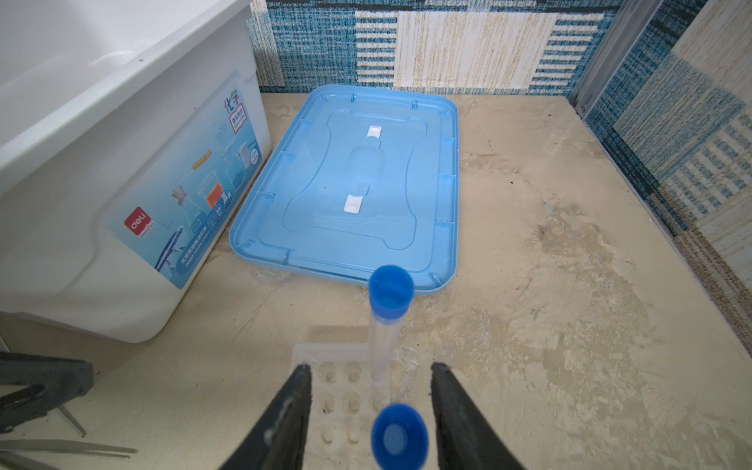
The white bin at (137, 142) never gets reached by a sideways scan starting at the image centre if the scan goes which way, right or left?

Right

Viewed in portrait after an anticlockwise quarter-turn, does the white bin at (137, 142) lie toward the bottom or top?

Bottom

